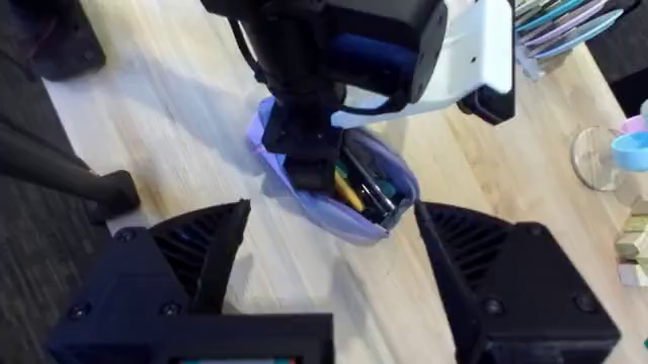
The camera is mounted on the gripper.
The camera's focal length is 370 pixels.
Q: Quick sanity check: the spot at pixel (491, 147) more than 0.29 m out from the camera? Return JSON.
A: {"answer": true}
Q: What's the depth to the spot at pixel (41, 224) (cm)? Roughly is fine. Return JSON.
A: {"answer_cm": 105}
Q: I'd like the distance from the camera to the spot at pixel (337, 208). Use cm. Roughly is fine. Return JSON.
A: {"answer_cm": 40}
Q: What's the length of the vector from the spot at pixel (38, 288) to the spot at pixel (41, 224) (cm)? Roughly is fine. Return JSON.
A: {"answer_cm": 18}
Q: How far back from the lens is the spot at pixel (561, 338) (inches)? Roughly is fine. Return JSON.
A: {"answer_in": 4}
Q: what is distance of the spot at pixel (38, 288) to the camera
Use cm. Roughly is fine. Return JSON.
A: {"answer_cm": 103}
